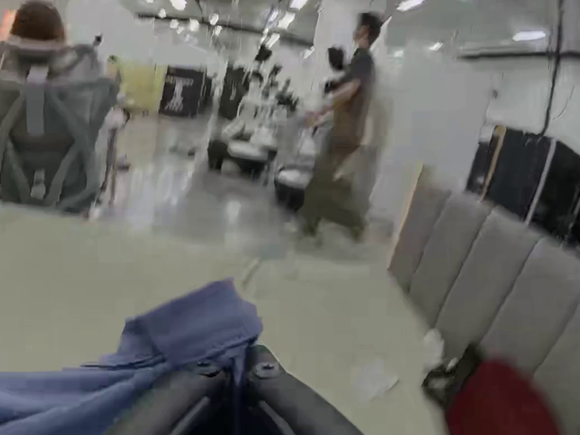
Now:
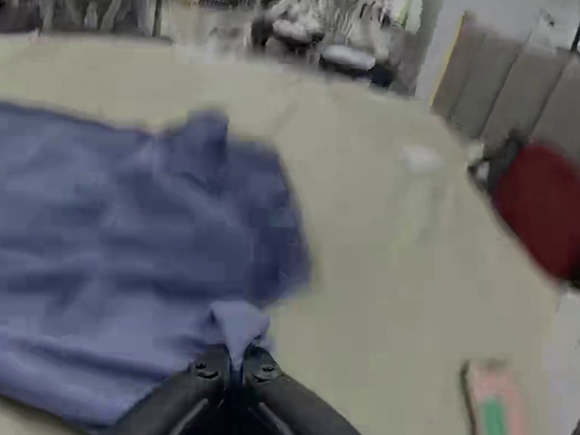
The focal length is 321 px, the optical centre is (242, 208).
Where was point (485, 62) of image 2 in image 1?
[446, 230]
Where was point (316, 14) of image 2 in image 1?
[270, 126]
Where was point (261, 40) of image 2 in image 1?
[217, 163]
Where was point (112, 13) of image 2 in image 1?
[60, 179]
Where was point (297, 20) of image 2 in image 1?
[252, 137]
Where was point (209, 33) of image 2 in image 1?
[168, 152]
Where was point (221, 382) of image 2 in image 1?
on the gripper
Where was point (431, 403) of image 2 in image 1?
out of view
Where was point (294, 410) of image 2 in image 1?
on the gripper
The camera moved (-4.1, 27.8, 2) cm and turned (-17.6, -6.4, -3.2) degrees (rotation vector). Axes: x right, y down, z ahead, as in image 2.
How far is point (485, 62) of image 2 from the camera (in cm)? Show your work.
In image 1: (446, 230)
Lens distortion: too large to triangulate
Estimated depth: about 65.7 cm
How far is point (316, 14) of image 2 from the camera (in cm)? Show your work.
In image 1: (270, 126)
Lens distortion: too large to triangulate
Estimated depth: about 330.4 cm
